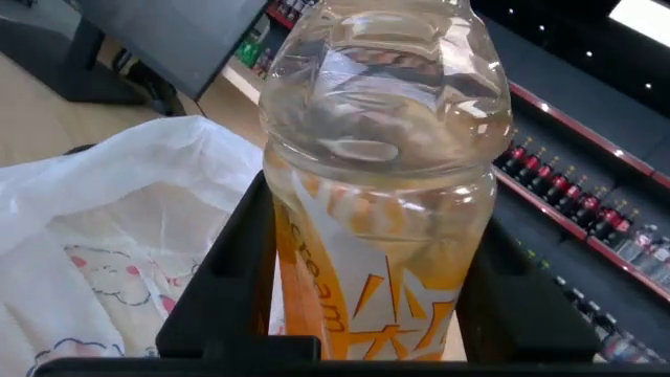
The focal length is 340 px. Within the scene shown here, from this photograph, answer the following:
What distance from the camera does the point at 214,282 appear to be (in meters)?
0.078

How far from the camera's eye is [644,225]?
57.73 inches

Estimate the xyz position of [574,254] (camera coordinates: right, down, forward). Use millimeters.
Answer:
(1147, 317, 1630)

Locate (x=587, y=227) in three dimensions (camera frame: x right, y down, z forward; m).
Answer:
(1.154, 0.178, 1.551)

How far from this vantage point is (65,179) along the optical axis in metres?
0.303

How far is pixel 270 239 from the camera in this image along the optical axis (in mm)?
97

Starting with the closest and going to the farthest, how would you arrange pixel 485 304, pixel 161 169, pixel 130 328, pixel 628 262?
pixel 485 304 → pixel 130 328 → pixel 161 169 → pixel 628 262

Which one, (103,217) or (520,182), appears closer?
(103,217)

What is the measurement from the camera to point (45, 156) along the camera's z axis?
40.3 cm

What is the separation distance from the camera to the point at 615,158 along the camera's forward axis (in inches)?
61.56

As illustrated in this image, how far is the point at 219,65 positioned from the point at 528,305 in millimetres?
589

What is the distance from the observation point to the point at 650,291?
1481 mm

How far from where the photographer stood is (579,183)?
159.1 cm

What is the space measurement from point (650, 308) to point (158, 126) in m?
2.008

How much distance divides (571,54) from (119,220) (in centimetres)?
259.2

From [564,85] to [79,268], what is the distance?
102.05 inches

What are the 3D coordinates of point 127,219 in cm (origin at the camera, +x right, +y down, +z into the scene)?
(-23.7, 3.5, 39.0)

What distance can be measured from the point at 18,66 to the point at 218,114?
1.021 ft

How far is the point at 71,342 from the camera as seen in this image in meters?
0.252

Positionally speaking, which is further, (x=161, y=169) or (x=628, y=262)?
(x=628, y=262)

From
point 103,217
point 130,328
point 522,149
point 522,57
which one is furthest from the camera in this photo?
point 522,57

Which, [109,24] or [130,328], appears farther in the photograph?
[109,24]

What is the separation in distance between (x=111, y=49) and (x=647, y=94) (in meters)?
2.570
